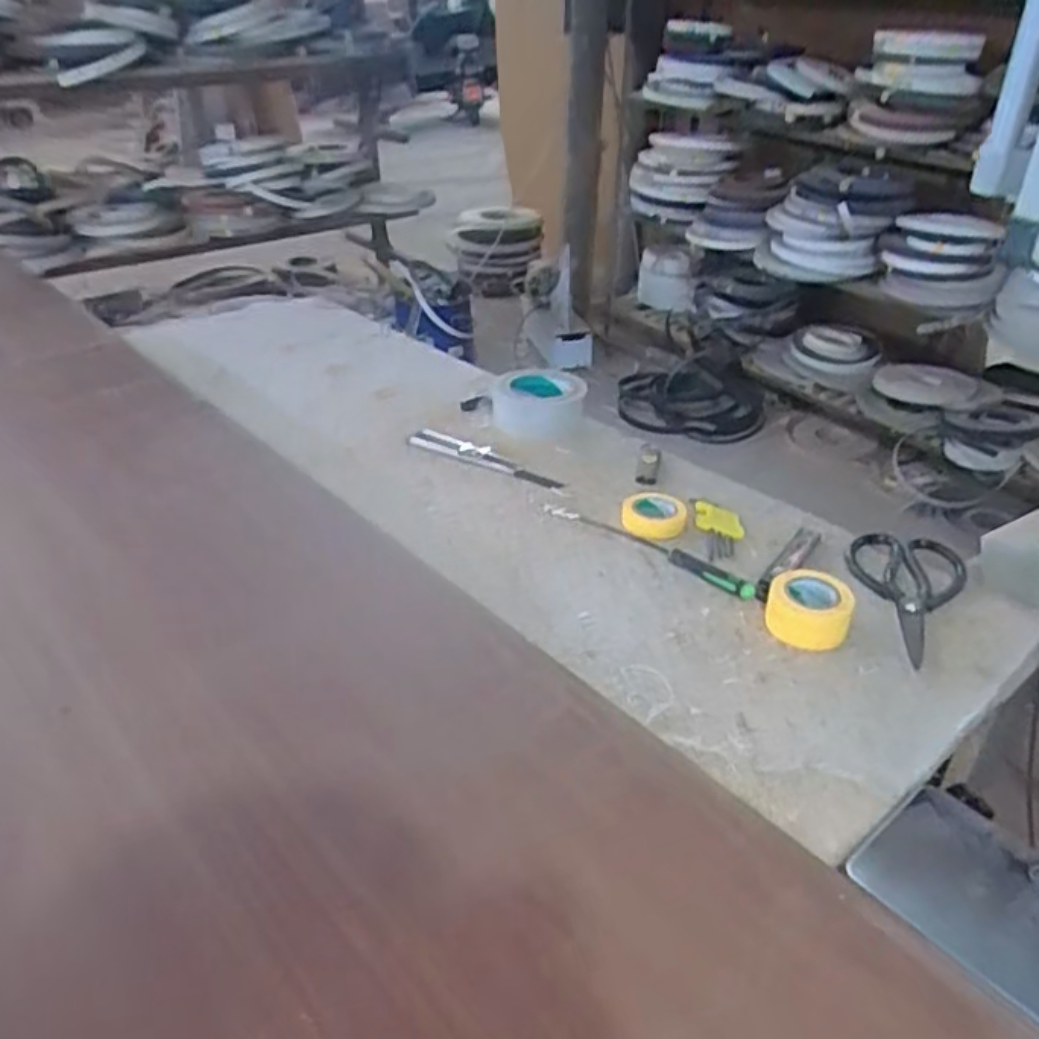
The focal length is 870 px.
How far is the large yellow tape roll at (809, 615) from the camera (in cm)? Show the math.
Opposite edges: (763, 610), (854, 610)
True span parallel to the image plane ≈ 7.5 cm
Apparent span = 854 - 763 = 91 px
Distance from the camera = focal length * true span / apparent span = 870 * 7.5 / 91 = 71.7 cm
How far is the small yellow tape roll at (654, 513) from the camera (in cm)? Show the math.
Opposite edges: (620, 516), (688, 516)
True span parallel to the image plane ≈ 6.8 cm
Apparent span = 688 - 620 = 68 px
Distance from the camera = focal length * true span / apparent span = 870 * 6.8 / 68 = 87.0 cm
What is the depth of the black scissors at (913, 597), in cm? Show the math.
Opposite edges: (848, 545), (924, 659)
True span parallel to the image plane ≈ 12.0 cm
Apparent span = sqrt((924 - 848)^2 + (659 - 545)^2) = 137 px
Distance from the camera = focal length * true span / apparent span = 870 * 12.0 / 137 = 76.2 cm
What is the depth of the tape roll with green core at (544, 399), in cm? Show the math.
Opposite edges: (490, 395), (586, 395)
True span parallel to the image plane ≈ 11.8 cm
Apparent span = 586 - 490 = 96 px
Distance from the camera = focal length * true span / apparent span = 870 * 11.8 / 96 = 106.9 cm
